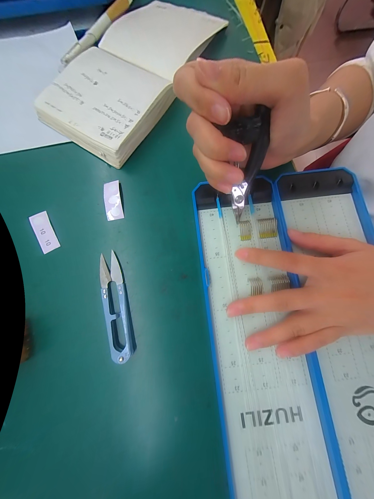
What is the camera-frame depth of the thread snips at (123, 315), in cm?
16.1
